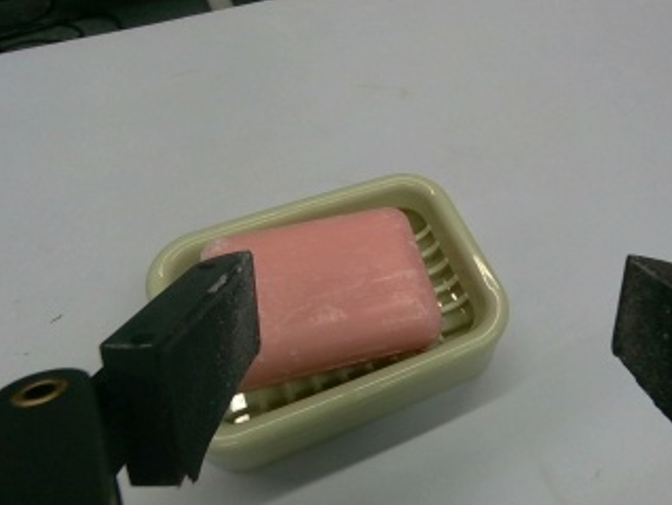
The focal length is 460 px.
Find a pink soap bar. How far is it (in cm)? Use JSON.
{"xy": [349, 309], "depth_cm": 15.0}
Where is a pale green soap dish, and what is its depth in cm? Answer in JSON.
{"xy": [286, 415], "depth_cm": 14.5}
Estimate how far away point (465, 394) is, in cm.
18.3
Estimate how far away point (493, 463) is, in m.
0.17
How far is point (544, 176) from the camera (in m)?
0.25
